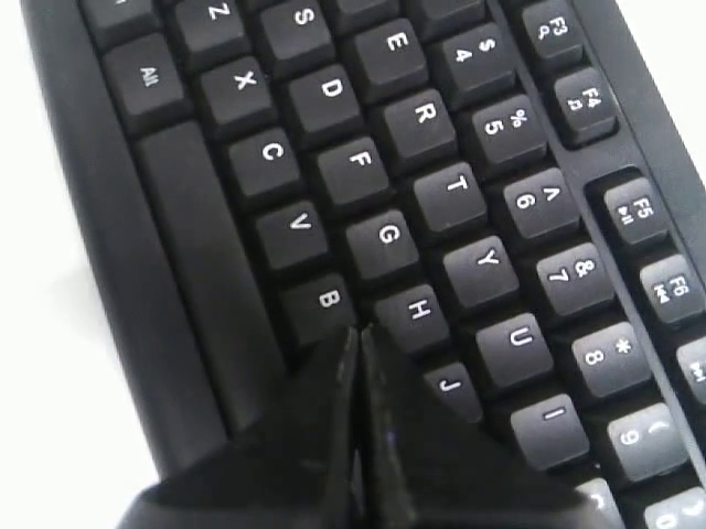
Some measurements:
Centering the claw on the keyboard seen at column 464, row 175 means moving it 2.5 cm right and 4.4 cm up.
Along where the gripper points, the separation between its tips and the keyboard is 2.4 cm.
